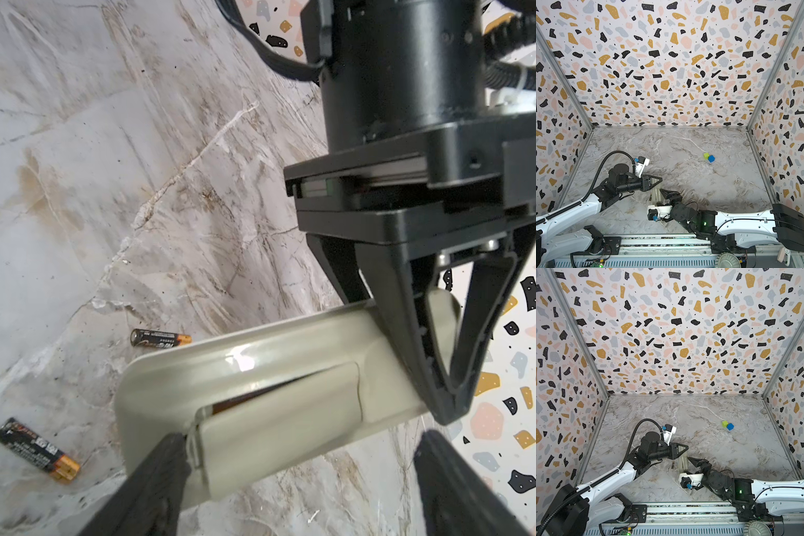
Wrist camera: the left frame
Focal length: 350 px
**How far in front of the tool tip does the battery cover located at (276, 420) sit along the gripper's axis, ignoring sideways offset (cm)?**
Approx. 1.7 centimeters.

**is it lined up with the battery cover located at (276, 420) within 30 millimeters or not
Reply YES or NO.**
YES

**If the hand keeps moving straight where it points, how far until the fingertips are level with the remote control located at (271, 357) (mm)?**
Around 27 millimeters forward.

